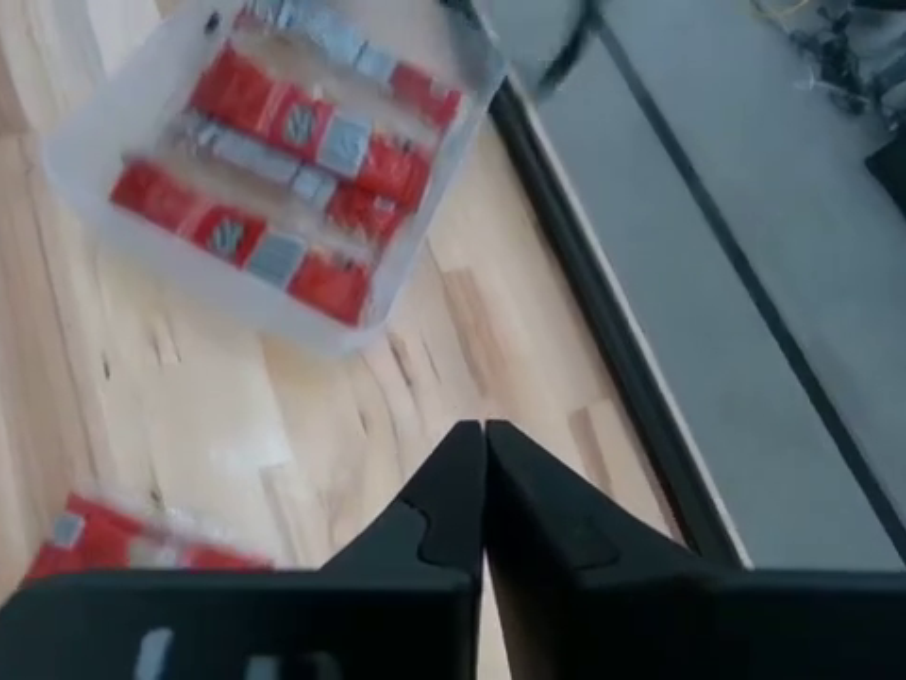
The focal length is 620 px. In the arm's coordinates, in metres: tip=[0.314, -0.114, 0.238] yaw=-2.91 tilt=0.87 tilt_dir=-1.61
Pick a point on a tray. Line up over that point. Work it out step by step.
Tray: pixel (191, 284)
Going straight down, the gripper lands at: (299, 584)
Offset right in the image ≈ -0.079 m
Offset up in the image ≈ 0.161 m
Image right, in the arm's axes = (cos(yaw), sin(yaw)) = (cos(-2.91), sin(-2.91)) = (-0.973, -0.230)
Image up, in the arm's axes = (-sin(yaw), cos(yaw)) = (0.230, -0.973)
Move = offset right × image right + offset up × image up = -0.079 × (-0.973, -0.230) + 0.161 × (0.230, -0.973) = (0.114, -0.138) m
Target = tip + move = (0.314, -0.114) + (0.114, -0.138) = (0.428, -0.252) m
Length of the move = √(0.114² + (-0.138)²) = 0.179 m
Lined up to begin with (within 0.02 m)? 0.179 ≥ 0.02, so no
